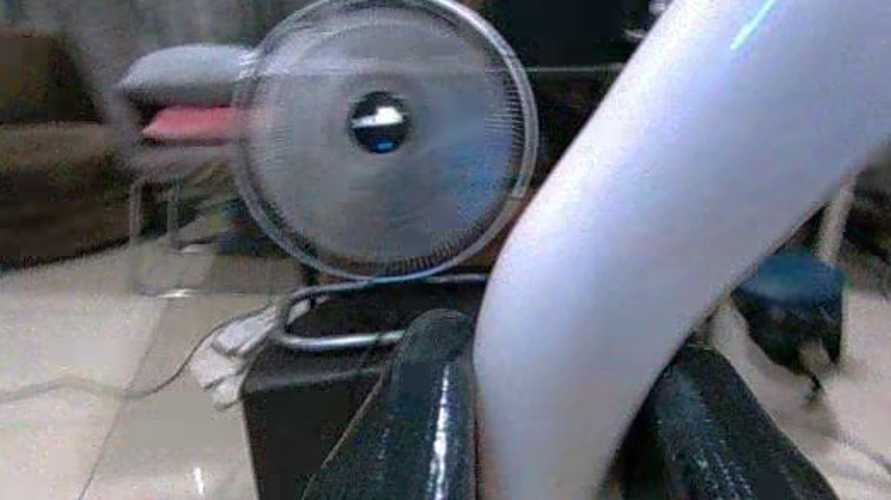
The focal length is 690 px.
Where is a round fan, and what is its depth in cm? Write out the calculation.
Pixel: (388, 142)
Edges: (243, 133), (536, 133)
Size in the image = 536 − 243 = 293 px
Actual size ≈ 42.3 cm
Distance from the camera = focal length × actual size ÷ size in the image = 690 × 42.3 ÷ 293 = 99.6 cm
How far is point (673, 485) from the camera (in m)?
0.063
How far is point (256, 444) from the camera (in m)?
0.961
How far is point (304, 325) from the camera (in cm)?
105.2
